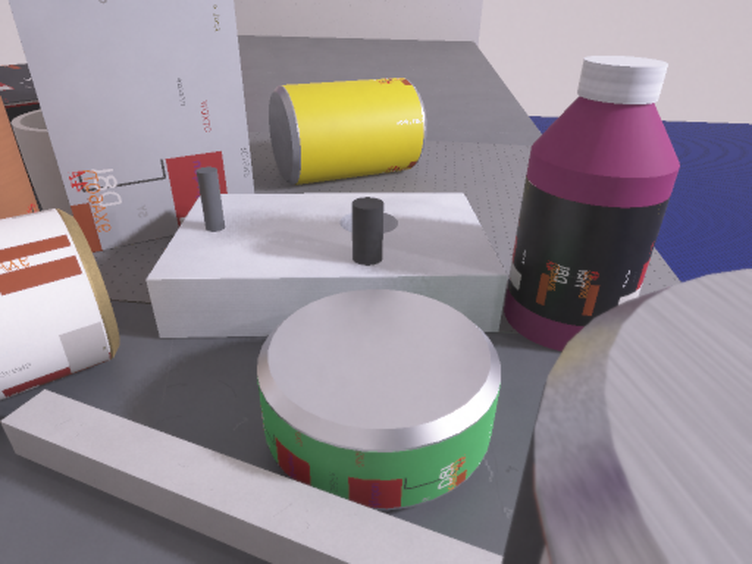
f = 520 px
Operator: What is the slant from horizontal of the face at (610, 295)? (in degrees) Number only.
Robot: 90
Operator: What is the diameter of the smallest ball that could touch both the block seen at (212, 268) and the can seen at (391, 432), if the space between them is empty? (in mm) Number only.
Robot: 11
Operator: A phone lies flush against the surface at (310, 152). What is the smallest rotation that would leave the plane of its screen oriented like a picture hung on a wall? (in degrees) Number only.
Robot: 4
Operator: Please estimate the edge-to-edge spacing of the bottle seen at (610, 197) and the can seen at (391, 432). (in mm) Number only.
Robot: 45
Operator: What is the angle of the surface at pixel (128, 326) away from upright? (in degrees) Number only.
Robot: 90
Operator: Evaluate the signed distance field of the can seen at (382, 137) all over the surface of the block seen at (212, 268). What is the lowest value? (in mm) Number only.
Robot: 72
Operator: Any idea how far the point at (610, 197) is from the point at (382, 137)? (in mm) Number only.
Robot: 228
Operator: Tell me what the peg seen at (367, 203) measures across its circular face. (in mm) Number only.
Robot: 14
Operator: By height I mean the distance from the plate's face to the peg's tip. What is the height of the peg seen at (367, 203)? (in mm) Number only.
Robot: 28
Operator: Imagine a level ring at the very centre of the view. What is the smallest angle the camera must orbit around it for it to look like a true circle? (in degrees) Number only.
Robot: 59
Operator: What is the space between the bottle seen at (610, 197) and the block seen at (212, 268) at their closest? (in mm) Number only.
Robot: 7
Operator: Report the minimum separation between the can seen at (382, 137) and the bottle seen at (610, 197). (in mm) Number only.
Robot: 172
